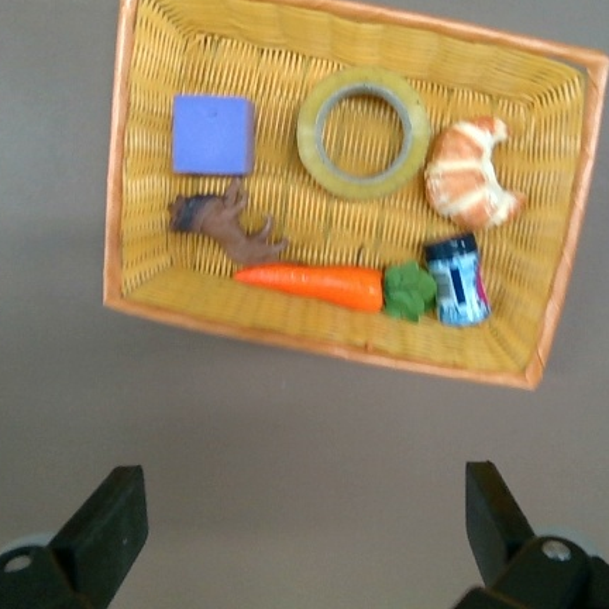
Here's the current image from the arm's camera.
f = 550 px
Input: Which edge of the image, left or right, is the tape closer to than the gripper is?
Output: Right
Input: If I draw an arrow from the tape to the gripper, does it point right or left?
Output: Left
